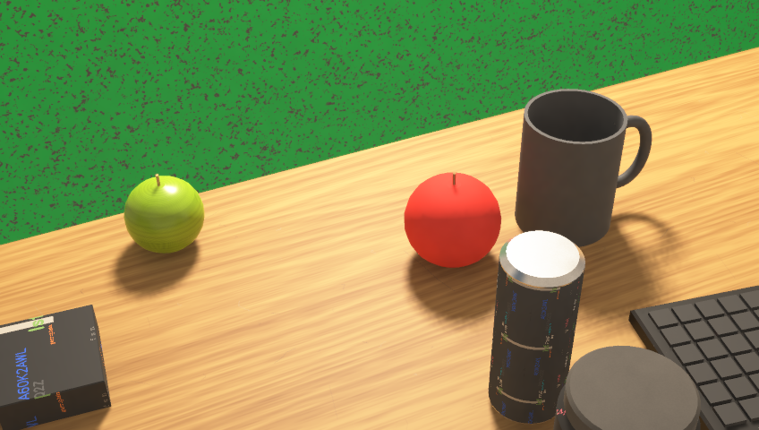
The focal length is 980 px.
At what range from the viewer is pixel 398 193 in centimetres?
88.2

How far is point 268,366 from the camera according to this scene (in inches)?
28.25

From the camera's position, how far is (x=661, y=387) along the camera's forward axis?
0.531 m

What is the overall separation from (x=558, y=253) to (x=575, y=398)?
0.365 ft

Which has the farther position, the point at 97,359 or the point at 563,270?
the point at 97,359

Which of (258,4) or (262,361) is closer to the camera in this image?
(262,361)

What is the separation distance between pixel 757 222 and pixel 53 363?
0.583 m

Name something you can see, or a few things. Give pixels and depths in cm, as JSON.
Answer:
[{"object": "can", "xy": [534, 324], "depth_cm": 60.9}]

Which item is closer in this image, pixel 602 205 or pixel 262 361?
pixel 262 361

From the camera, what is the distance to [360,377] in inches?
27.88

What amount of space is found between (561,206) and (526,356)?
200 mm

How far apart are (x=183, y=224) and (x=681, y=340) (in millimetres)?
394

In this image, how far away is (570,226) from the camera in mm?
804

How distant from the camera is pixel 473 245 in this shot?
0.762 meters

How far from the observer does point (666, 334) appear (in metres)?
0.714

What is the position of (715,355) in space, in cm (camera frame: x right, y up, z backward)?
(23.9, -10.0, -69.7)

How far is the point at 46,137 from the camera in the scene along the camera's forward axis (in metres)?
1.176

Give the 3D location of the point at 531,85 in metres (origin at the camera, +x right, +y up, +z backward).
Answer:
(0.225, 0.191, -1.450)
